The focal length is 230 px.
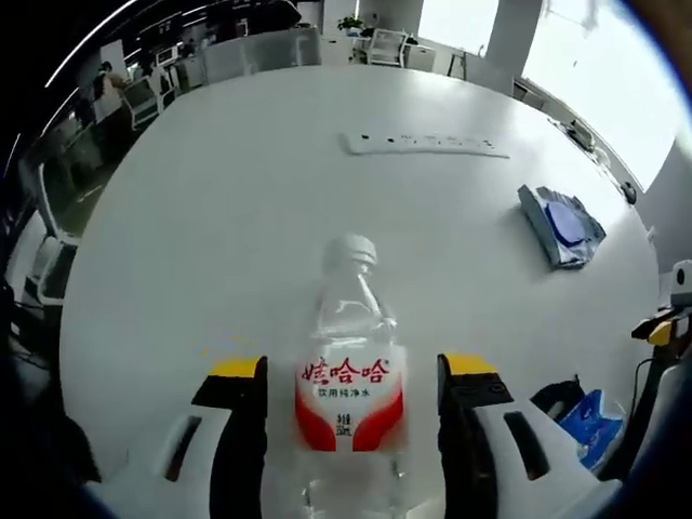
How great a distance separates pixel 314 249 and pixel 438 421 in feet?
0.513

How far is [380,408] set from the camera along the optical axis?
2.92 inches

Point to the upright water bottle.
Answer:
[350, 368]

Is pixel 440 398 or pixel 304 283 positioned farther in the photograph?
pixel 304 283

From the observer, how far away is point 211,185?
0.695 ft

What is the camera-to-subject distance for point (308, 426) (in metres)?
0.072

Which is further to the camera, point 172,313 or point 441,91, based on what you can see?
point 441,91

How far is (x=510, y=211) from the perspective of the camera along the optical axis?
225 mm

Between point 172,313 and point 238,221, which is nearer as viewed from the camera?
point 172,313

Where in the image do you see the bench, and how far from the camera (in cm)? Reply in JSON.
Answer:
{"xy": [216, 216], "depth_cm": 18.9}

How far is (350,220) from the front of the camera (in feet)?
0.638

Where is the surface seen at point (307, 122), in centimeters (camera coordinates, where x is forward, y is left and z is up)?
(29.1, 6.7, 19.7)

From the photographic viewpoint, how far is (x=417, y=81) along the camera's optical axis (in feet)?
1.656

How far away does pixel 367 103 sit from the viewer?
1.145ft

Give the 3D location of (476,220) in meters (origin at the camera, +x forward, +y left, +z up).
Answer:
(0.209, -0.127, 0.038)

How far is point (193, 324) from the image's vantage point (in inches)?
5.30

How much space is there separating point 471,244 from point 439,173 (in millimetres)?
102

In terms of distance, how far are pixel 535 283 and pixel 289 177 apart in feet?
0.905

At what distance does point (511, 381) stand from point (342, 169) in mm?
257
